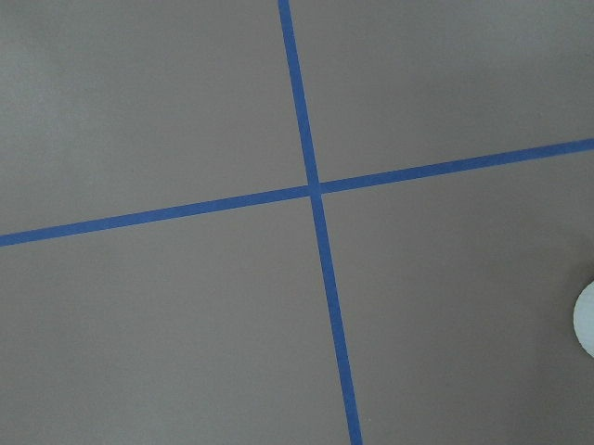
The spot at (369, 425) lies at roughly 0.362 metres from the camera.
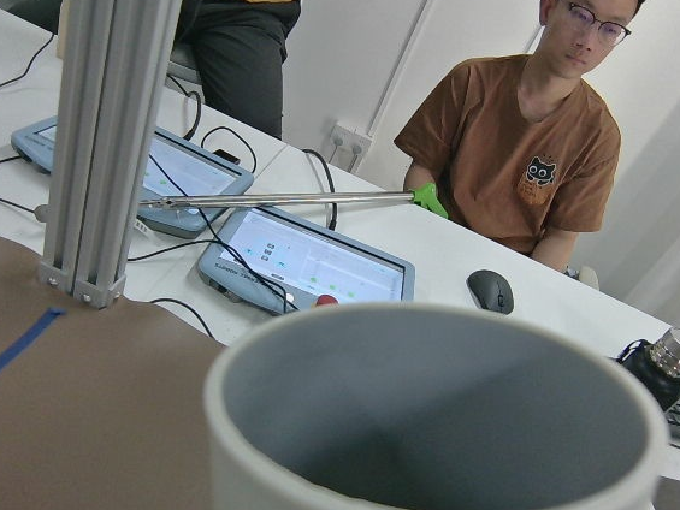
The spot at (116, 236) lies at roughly 0.456 metres from the camera.
